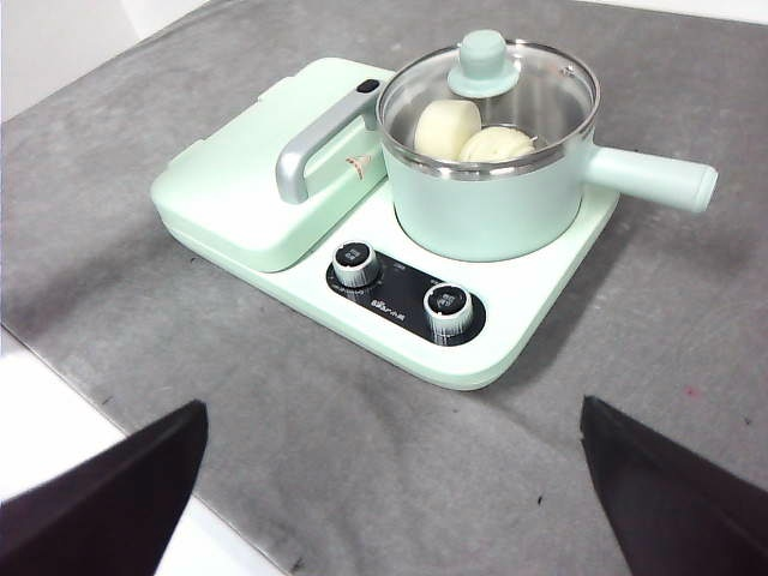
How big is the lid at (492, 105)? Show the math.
Real size ~ 15.4 cm
Edge pixels: (378, 105), (598, 105)
Size in the image = 598 - 378 = 220 px
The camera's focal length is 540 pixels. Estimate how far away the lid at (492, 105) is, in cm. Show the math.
Depth = focal length * real size / size in the image = 540 * 15.4 / 220 = 37.8 cm
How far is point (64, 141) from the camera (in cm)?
73.1
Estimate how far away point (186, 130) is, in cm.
70.5
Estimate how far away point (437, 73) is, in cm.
42.1
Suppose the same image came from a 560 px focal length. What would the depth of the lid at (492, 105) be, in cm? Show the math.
Depth = focal length * real size / size in the image = 560 * 15.4 / 220 = 39.2 cm
